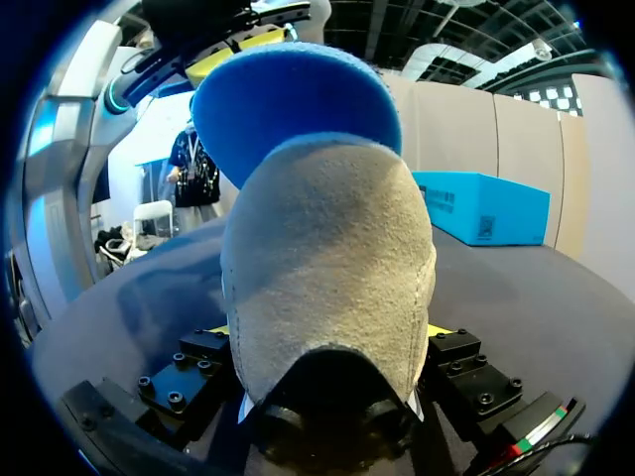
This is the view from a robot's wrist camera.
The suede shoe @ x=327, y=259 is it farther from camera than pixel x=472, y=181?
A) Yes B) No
B) No

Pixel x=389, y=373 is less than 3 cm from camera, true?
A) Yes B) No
B) No

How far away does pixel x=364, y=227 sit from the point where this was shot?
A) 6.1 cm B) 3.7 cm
A) 6.1 cm

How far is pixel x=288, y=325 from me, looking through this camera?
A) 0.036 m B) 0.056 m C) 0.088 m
B) 0.056 m

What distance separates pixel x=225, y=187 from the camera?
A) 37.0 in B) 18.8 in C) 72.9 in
C) 72.9 in

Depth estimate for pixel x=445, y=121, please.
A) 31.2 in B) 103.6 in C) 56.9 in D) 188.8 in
C) 56.9 in

